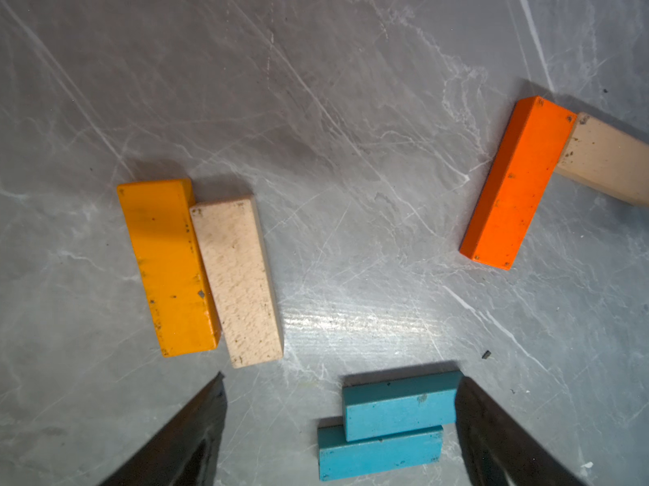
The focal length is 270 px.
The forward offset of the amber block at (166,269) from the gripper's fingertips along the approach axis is 5.3cm.
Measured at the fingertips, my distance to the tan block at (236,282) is 7.9cm.
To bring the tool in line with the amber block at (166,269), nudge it left.
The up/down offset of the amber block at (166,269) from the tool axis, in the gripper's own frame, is 1.4cm up.
